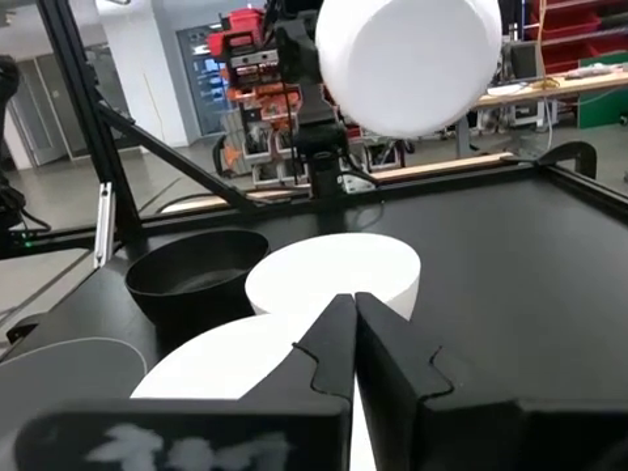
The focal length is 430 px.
Prompt: How far would I have to move to get from pixel <353, 302> to pixel <369, 355> in a straight line, in centimetres?
Response: 1.6cm

Prompt: Range to pixel <353, 302>, in centimetres?
Response: 9.7cm

Prompt: How far into the scene is pixel <369, 355>, counting from the camera, in centimetres?
Response: 8.3cm

Prompt: Pixel <555, 247> and pixel <213, 209>: which of them is farther from the lens?
Response: Pixel <213, 209>

Prompt: Is pixel <11, 206> or is pixel <575, 251> the farther one from the camera?
Response: Pixel <11, 206>

Prompt: How much distance separates the camera from pixel <97, 280>, in centimetres?
Response: 59.8cm

Prompt: I'd like to know the distance between pixel <555, 247> and pixel <213, 209>. (in centimetres)
Response: 54.4cm

